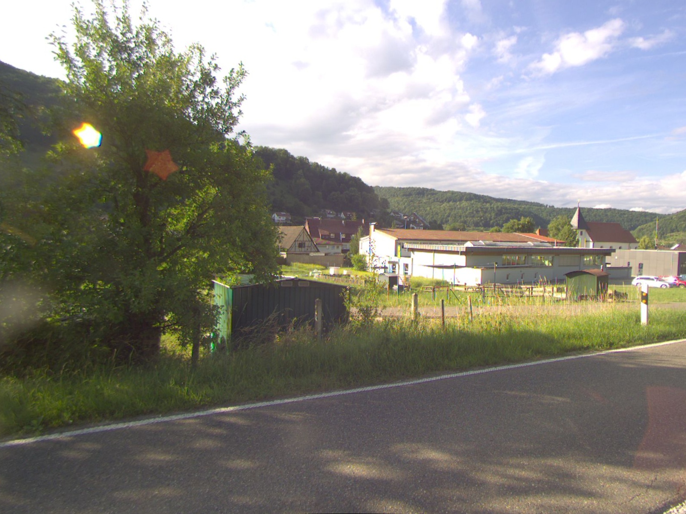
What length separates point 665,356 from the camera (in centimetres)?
668

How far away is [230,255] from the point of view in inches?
316

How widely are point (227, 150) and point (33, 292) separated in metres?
3.31

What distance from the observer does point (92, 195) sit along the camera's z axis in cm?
610

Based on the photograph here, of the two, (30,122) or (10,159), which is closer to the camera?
(30,122)

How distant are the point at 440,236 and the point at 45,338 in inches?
2901

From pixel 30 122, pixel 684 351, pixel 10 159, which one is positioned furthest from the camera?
pixel 684 351

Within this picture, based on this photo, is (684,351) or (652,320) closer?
(684,351)

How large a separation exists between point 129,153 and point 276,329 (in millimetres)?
3586

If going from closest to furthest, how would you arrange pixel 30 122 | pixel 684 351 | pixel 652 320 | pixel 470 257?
pixel 30 122 → pixel 684 351 → pixel 652 320 → pixel 470 257

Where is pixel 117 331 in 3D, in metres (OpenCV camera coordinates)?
(-3.33, 1.06, 6.33)

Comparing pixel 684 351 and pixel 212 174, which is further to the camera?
pixel 684 351

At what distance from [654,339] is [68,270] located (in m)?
10.1

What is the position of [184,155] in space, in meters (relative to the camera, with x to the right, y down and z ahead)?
(-2.18, -1.34, 5.88)

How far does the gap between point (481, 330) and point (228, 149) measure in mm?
5252

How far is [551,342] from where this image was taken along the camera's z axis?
719cm

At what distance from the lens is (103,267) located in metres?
5.56

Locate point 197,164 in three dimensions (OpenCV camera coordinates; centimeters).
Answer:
(-215, -132, 636)

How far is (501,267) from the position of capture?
2229 inches

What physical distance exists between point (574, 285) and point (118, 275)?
26.5 meters

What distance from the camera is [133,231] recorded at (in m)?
5.57

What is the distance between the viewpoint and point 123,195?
22.4 ft

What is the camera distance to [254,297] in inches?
324
